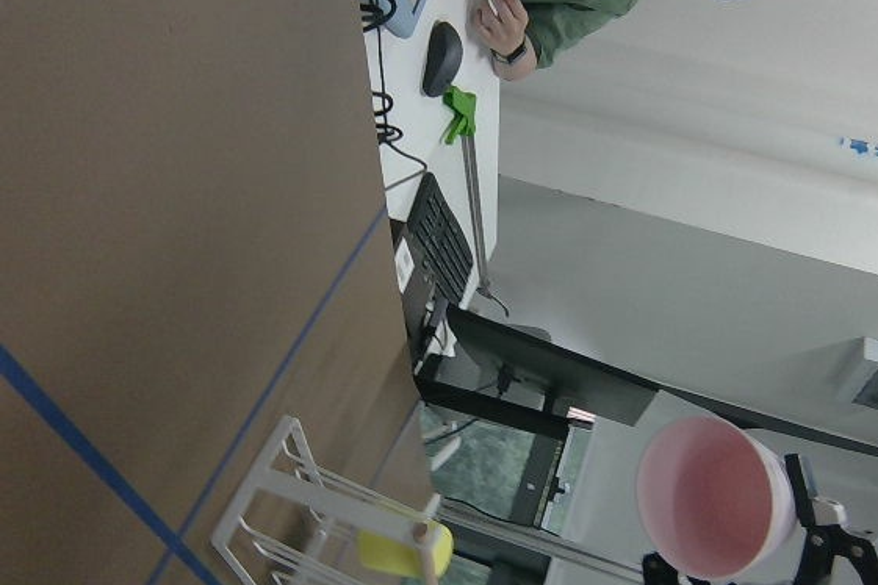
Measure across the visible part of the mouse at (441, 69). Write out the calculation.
True size ≈ 10.2 cm
Edges: (438, 95), (449, 24)
Size in the image = √((449 − 438)² + (95 − 24)²) = 72 px
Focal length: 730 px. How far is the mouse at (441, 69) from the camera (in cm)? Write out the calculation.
Distance from the camera = focal length × true size / size in the image = 730 × 10.2 / 72 = 103.4 cm
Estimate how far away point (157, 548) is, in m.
0.547
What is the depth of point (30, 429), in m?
0.396
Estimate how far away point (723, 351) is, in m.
2.756
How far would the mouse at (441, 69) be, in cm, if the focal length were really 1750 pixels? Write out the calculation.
Distance from the camera = focal length × true size / size in the image = 1750 × 10.2 / 72 = 247.9 cm
